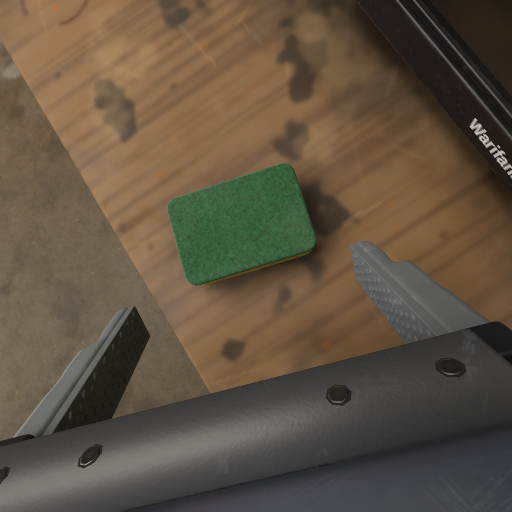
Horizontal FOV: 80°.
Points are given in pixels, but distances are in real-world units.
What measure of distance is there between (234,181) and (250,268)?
0.062 metres

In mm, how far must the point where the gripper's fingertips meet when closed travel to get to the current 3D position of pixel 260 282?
83

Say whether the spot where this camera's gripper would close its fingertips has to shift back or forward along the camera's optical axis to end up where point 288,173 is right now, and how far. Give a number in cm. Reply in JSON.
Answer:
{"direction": "forward", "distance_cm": 5.6}

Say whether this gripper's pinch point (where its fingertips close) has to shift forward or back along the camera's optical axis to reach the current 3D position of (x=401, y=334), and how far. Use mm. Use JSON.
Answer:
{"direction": "back", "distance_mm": 49}

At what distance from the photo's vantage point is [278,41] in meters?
0.255

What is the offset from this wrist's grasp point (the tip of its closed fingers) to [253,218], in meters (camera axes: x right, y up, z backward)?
(0.004, 0.045, -0.055)

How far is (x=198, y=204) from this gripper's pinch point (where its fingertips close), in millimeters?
88

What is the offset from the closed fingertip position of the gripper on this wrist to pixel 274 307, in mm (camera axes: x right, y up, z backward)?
(20, -21, -80)

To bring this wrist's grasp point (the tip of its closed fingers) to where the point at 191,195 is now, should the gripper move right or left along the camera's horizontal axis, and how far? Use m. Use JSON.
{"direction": "left", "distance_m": 0.040}

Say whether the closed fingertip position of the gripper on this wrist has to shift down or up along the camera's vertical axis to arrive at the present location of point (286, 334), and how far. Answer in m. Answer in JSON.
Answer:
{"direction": "down", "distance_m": 0.041}

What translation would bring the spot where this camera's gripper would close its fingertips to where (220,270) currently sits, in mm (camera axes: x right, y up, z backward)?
(-19, 9, -54)

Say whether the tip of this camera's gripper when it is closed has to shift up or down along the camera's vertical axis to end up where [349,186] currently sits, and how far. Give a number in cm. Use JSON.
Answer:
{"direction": "up", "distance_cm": 7.3}

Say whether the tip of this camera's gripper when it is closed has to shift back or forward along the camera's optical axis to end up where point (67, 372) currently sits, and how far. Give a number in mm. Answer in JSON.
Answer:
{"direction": "back", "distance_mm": 40}

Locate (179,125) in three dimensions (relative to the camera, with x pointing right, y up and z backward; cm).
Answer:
(-6.4, 11.0, -25.6)

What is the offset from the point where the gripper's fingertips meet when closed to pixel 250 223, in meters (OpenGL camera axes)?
(0.002, 0.041, -0.055)

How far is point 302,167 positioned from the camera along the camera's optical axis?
0.243 meters

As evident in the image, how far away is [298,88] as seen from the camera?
249 millimetres

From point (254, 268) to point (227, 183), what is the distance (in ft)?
0.206

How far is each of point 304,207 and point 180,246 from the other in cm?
9.0

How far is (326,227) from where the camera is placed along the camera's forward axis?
23.7cm
